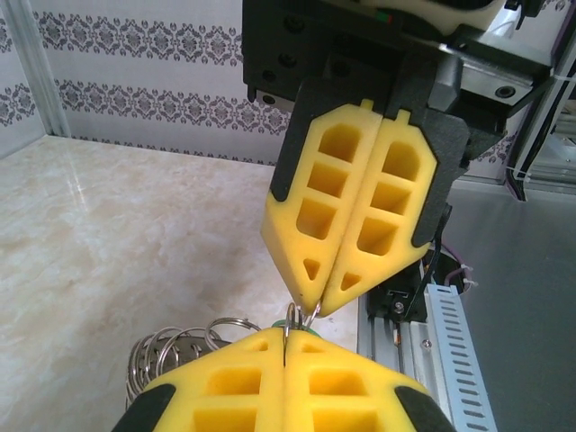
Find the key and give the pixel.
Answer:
[282,324]

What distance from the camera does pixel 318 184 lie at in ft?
0.364

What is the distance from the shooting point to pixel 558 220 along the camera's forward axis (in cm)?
61.1

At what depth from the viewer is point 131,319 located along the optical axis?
1.326 ft

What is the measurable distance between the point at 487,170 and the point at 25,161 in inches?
36.01

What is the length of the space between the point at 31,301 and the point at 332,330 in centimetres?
35.6

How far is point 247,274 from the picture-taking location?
47.0cm

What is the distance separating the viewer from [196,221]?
55.9cm

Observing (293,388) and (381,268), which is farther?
(381,268)

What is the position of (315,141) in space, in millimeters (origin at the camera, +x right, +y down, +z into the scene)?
(10, -23, 104)

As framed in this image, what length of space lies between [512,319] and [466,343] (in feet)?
0.266

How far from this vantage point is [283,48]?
118mm

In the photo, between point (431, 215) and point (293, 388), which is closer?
point (293, 388)

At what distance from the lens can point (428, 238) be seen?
0.349 ft

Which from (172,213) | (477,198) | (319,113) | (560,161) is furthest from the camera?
(560,161)

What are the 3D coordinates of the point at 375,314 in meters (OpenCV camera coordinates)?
(0.112, 0.114, 0.421)

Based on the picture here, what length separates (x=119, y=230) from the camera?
0.530 meters

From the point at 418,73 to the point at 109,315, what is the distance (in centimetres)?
41.5
